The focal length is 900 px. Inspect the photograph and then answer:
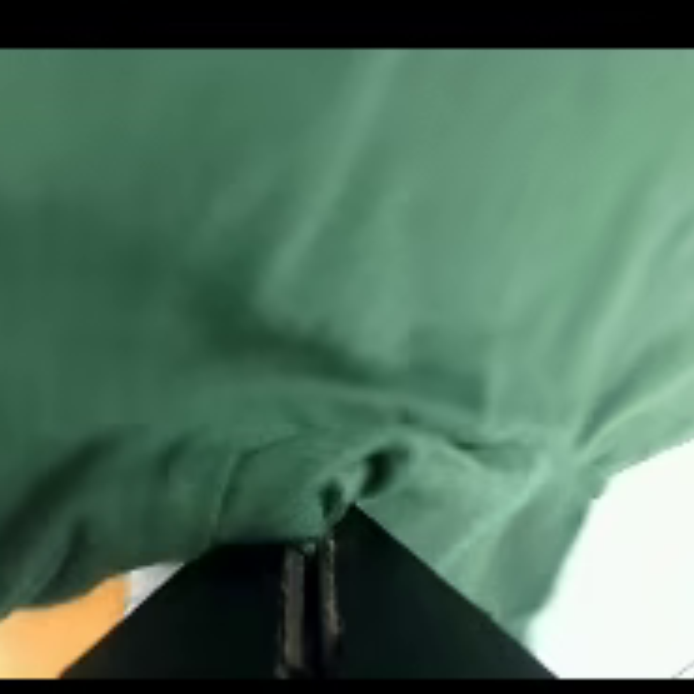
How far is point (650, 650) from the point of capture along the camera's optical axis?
450 mm

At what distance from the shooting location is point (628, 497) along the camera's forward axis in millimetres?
359

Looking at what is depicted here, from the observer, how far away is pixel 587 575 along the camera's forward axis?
363 millimetres

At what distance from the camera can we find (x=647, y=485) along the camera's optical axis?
0.366m

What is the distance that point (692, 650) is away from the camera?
494 millimetres

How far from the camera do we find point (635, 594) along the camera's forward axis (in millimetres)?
408

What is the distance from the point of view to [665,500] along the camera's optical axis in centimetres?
38.7

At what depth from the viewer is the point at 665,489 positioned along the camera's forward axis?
381 mm

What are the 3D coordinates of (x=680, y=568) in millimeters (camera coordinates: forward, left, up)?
(432, -159, -106)

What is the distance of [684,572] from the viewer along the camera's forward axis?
436 mm

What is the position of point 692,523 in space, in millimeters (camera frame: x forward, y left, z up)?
(417, -159, -81)

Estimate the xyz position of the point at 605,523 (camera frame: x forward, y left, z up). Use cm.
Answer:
(35.5, -10.2, -6.9)
